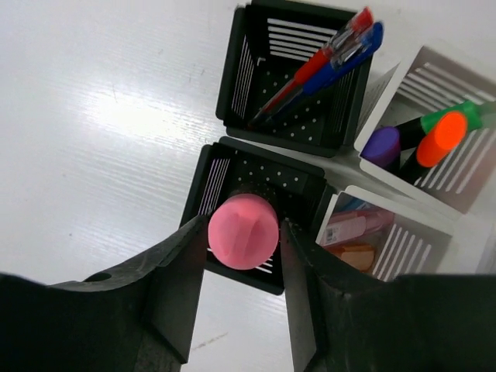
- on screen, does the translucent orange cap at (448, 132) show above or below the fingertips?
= above
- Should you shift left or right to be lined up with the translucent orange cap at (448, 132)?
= right
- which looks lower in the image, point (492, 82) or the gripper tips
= the gripper tips
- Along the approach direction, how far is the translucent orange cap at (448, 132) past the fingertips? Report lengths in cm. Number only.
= 6.2
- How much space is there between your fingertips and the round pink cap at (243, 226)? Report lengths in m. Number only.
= 0.019
